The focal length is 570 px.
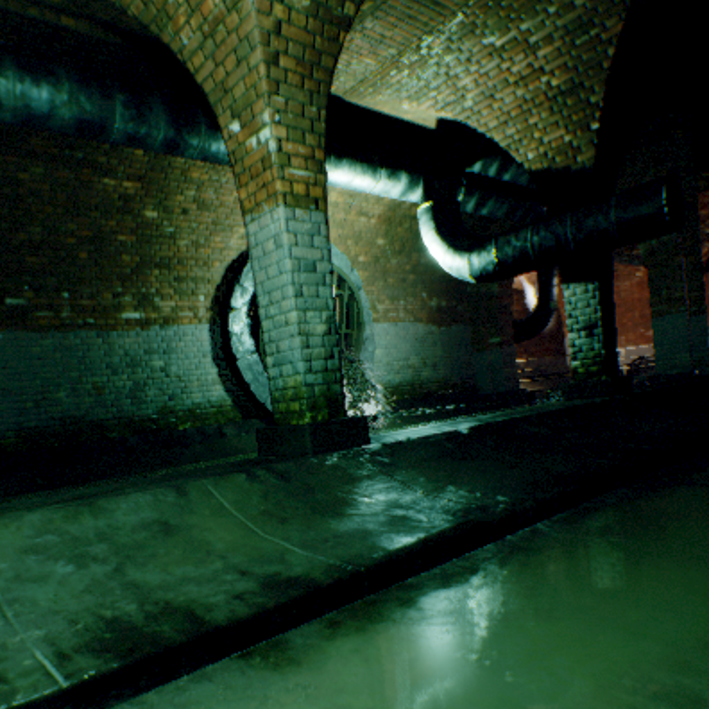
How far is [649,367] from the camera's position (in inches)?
1031

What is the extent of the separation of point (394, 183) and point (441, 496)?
651cm

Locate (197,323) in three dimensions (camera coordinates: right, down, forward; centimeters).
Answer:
(-259, -47, 928)

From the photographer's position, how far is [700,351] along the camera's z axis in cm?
1145

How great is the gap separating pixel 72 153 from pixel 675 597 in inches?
311

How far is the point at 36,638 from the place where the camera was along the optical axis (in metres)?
1.77

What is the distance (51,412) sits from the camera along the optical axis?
7.42 metres

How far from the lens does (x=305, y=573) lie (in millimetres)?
2332

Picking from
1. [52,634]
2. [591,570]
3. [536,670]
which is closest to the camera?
[536,670]

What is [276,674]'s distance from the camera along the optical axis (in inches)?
66.8

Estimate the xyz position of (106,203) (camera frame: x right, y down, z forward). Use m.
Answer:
(-3.50, -2.07, 8.04)

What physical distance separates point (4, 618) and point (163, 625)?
2.11 ft

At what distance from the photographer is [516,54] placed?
7433 mm

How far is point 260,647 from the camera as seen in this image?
191cm

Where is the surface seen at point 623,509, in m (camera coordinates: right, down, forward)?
(1.58, 0.95, 3.54)

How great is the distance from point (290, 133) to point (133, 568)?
3.26 metres

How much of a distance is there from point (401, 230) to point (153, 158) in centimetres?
565

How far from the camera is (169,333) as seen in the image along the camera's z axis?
889cm

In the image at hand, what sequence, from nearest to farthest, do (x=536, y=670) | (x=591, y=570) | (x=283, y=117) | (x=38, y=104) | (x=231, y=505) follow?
(x=536, y=670)
(x=591, y=570)
(x=231, y=505)
(x=283, y=117)
(x=38, y=104)

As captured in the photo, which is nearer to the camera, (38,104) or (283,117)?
(283,117)

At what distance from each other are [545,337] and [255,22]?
992 inches

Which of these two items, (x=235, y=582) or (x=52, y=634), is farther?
(x=235, y=582)

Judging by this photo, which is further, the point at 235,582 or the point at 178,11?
the point at 178,11
